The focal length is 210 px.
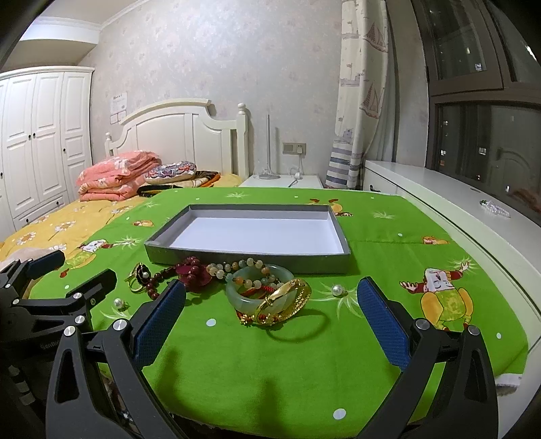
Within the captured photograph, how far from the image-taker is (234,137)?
1.473 m

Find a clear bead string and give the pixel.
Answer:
(495,208)

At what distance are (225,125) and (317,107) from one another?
27.38 inches

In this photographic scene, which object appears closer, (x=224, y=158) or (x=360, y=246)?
(x=360, y=246)

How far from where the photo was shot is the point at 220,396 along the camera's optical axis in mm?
118

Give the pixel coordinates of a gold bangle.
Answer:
[287, 300]

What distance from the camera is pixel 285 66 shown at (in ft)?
3.987

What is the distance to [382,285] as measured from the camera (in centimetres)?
23.1

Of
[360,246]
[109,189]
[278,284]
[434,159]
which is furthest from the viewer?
[109,189]

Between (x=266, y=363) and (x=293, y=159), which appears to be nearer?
(x=266, y=363)

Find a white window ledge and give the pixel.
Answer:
[473,216]

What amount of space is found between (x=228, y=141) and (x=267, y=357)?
154.3 cm

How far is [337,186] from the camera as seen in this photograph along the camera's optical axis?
1191 mm

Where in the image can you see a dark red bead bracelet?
[194, 266]

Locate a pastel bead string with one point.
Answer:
(233,266)

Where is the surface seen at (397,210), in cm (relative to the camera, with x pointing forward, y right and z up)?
(46.5, 32.1, 3.4)

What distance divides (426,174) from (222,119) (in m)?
1.411

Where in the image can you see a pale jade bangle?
[236, 293]

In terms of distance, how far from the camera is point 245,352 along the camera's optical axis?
161 mm

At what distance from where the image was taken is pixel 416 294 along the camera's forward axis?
205mm

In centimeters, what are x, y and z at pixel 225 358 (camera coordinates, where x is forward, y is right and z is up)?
(15.4, -4.2, -12.0)

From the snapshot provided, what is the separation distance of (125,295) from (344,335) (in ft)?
0.877

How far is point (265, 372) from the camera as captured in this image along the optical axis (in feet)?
0.465
